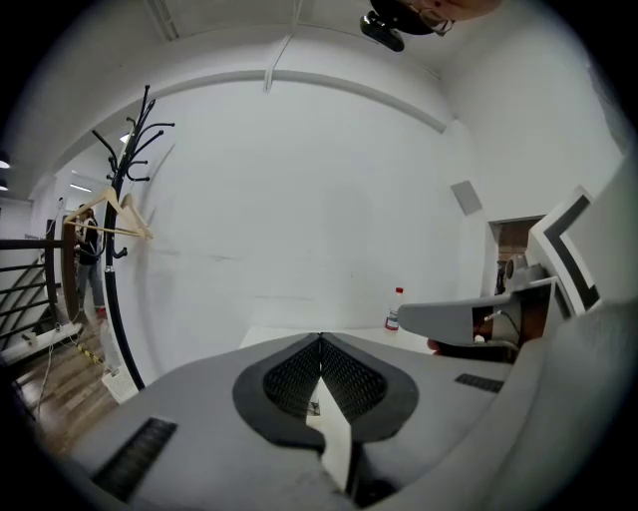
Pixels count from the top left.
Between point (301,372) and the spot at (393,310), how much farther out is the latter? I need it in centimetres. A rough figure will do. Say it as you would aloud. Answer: Fifty-three centimetres
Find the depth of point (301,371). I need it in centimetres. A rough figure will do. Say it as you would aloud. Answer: Eight centimetres
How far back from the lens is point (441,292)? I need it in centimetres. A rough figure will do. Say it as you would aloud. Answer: Seventy-seven centimetres
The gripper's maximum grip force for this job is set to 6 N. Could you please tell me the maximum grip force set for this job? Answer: 6 N
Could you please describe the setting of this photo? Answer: It is an indoor room with plain white walls and a wood-look floor at the left.
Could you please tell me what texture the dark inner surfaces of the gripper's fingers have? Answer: A textured, grid-like pattern
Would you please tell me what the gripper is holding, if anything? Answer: The gripper does not appear to be holding any object.
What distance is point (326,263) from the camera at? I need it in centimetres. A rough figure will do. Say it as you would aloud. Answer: Sixty-six centimetres
